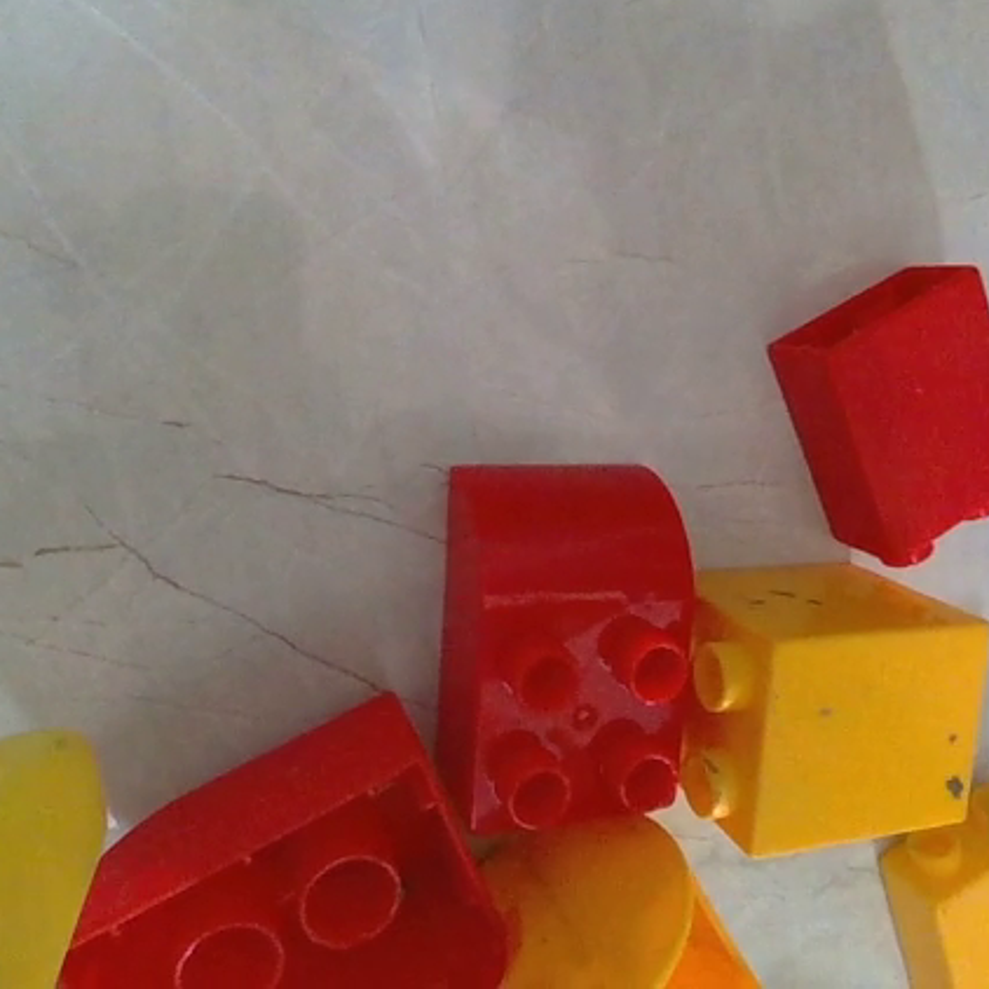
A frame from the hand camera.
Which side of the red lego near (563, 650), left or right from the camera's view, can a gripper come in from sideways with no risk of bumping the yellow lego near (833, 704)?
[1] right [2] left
[2] left

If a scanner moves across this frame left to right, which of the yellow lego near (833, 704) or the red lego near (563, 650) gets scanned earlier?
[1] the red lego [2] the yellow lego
[1] the red lego

